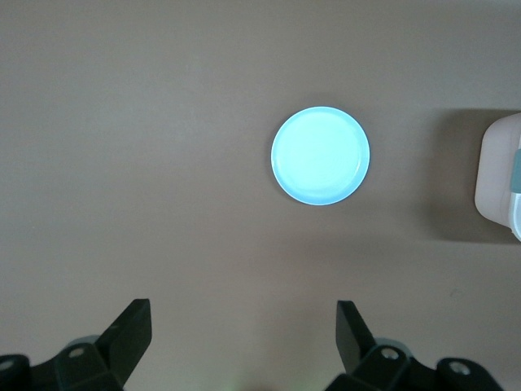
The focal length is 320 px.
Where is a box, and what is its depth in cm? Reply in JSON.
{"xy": [498, 187], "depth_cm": 52.4}
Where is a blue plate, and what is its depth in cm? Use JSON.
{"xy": [320, 155], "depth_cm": 61.2}
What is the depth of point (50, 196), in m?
0.652
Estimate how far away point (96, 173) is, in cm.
64.2
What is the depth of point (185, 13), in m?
0.592
